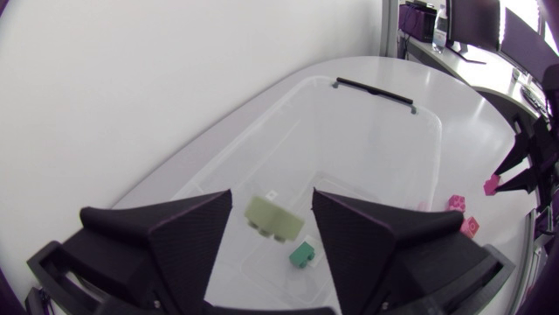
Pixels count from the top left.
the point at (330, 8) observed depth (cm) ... 64.8
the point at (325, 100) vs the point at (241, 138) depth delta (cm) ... 7.0
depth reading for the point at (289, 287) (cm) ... 22.6
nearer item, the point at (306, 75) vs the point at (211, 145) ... point at (211, 145)
